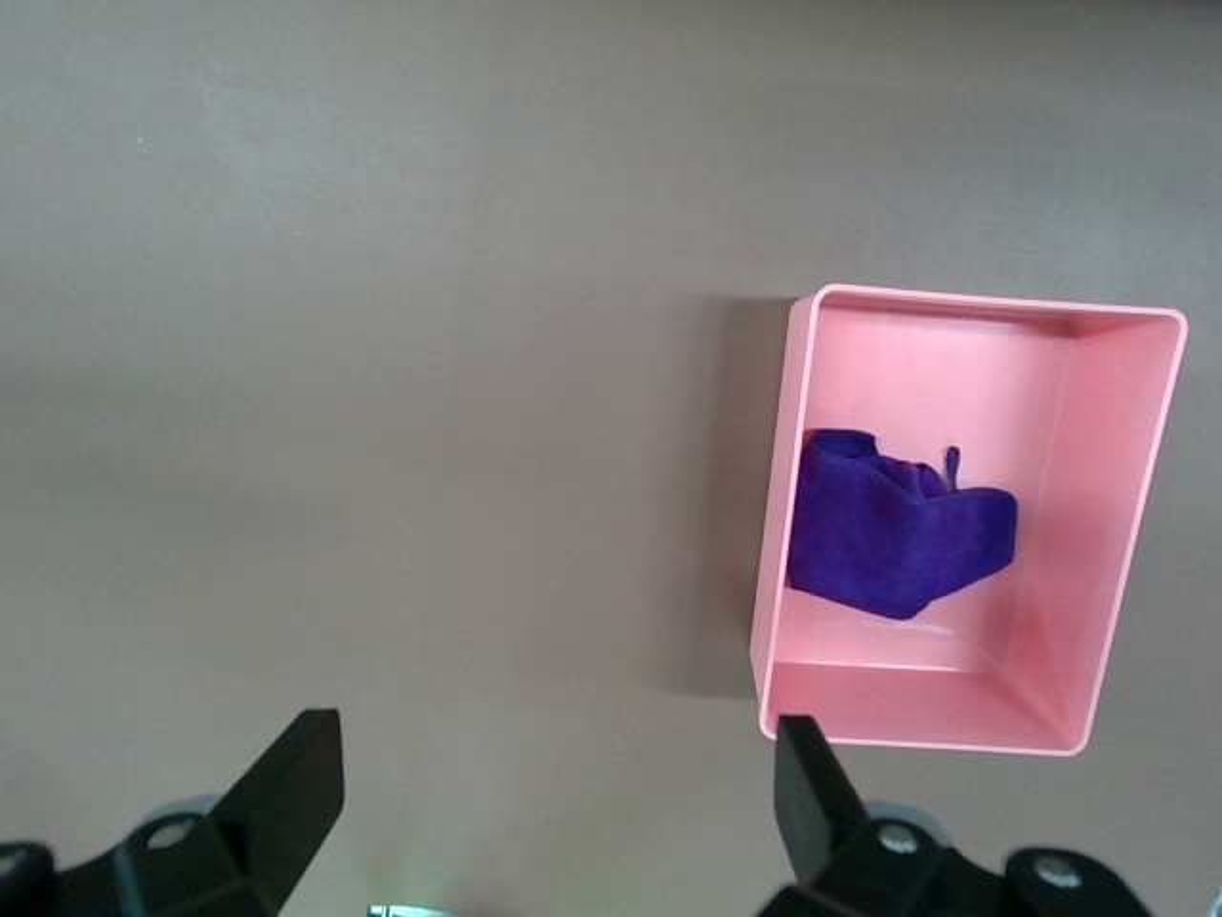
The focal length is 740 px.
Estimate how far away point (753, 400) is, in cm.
57.7
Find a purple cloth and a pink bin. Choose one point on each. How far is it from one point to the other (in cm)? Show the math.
Purple cloth: at (888, 539), depth ≈ 55.8 cm
Pink bin: at (1051, 392), depth ≈ 57.5 cm
Gap across the image ≈ 17.6 cm
Depth gap = 57.5 − 55.8 = 1.7 cm
Distance = √(gap across the image² + depth gap²) = √(17.6² + 1.7²) = 17.7 cm
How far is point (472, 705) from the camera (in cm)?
63.7
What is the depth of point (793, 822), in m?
0.133
